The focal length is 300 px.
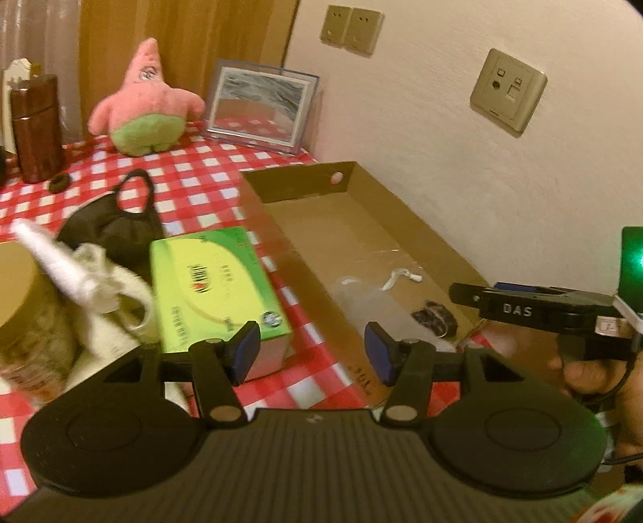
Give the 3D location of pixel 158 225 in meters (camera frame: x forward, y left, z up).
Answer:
(0.270, 0.154, 0.029)

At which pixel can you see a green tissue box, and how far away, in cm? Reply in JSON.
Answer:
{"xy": [219, 285], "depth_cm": 22.9}

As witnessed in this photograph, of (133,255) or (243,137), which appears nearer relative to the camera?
(133,255)

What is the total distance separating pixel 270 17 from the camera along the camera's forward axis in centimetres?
53.2

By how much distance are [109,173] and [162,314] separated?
387mm

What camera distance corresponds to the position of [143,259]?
248mm

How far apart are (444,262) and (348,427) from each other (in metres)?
0.380

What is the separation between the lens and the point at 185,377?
0.085 m

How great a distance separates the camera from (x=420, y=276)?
1.313ft

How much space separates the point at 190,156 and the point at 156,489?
57.0cm

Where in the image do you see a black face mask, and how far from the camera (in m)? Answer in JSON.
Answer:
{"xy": [112, 223], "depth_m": 0.219}

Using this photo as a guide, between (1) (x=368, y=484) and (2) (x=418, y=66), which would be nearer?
(1) (x=368, y=484)

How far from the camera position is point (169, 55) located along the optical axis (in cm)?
48.7

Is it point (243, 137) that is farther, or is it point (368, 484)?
point (243, 137)

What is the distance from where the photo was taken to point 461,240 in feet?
1.235

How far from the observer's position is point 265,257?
37.8 cm

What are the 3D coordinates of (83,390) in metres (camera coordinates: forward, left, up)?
(0.056, 0.061, -0.036)

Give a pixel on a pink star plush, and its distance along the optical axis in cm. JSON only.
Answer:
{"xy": [146, 102], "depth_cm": 42.2}

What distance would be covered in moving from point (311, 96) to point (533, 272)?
490mm

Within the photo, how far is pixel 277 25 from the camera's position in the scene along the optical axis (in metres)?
0.555

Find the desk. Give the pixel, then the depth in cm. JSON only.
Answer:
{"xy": [209, 177], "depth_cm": 48.1}
